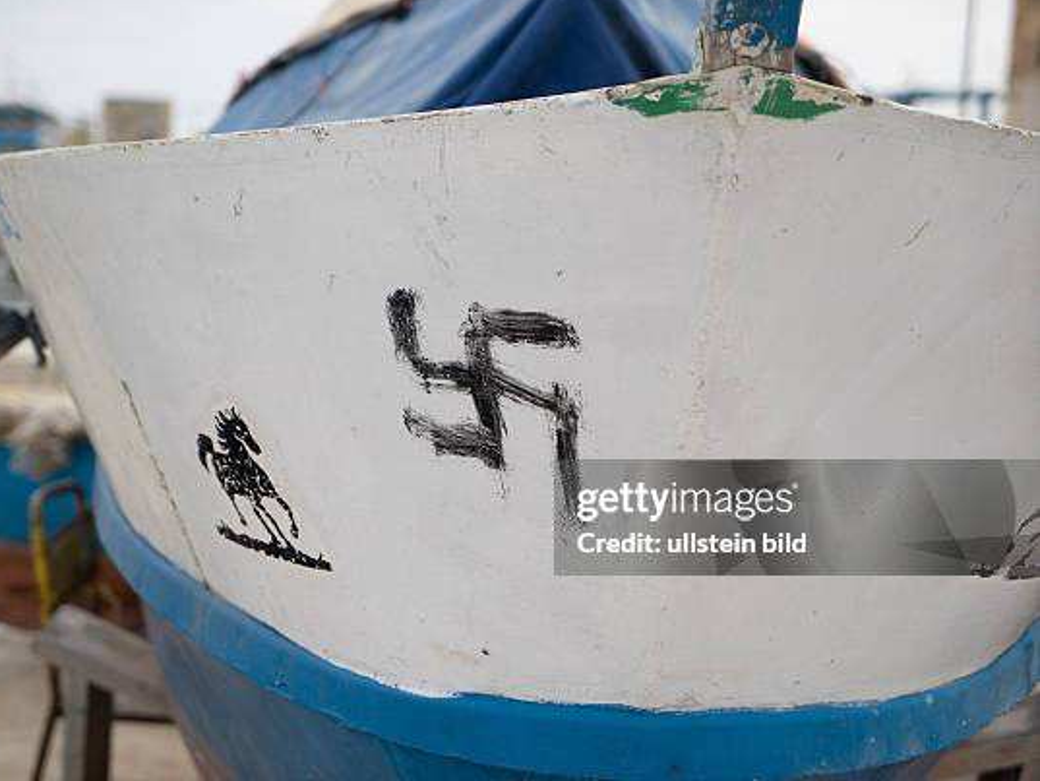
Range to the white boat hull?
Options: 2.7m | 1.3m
2.7m

